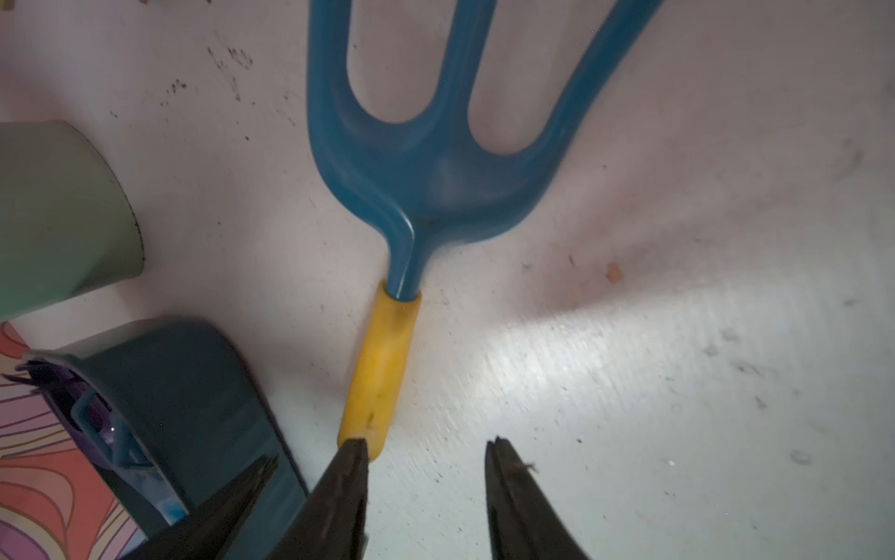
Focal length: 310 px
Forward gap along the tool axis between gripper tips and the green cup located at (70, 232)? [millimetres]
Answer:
around 112 mm
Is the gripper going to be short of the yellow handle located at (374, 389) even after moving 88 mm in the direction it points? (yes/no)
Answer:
no
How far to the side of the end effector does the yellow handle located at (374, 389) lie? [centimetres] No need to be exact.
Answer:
3 cm left
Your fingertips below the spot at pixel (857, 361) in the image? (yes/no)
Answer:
yes
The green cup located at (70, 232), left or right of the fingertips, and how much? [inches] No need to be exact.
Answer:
8 in left
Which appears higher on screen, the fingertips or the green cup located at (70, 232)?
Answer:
the green cup located at (70, 232)
